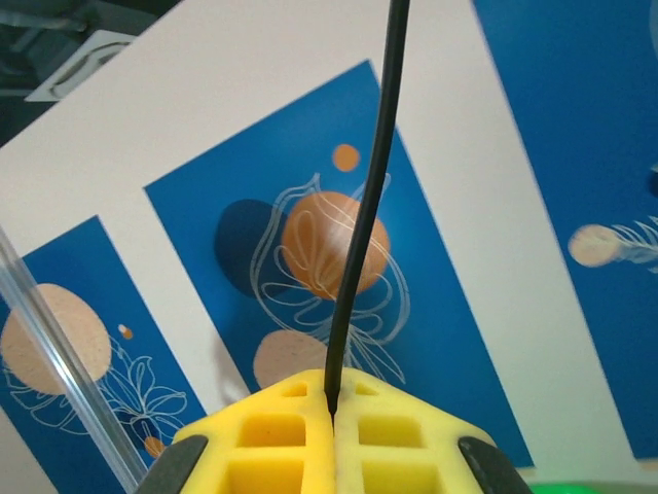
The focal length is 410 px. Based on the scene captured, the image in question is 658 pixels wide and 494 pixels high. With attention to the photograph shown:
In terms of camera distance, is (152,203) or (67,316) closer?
(152,203)

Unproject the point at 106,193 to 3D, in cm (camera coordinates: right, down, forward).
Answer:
(-38.0, -9.1, 69.1)

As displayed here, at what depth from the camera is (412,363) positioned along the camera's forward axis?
59.6 cm

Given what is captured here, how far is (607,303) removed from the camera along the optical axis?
48.1cm

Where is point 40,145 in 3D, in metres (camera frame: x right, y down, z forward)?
(-0.506, -0.179, 0.707)

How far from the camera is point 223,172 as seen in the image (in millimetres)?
602

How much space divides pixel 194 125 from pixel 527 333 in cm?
54.8

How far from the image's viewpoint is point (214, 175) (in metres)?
0.61

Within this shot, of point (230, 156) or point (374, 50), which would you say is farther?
point (230, 156)

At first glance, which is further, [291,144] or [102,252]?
[102,252]

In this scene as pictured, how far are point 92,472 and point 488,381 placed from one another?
0.82 metres

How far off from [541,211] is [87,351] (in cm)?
87.7

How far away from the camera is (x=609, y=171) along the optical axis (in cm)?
43.8

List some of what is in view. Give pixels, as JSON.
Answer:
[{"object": "black cable", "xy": [359, 237]}]

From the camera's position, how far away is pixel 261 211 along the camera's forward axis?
0.60 metres

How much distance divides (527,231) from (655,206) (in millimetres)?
127

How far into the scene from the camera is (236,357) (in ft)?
2.32

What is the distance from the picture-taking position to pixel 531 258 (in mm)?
494
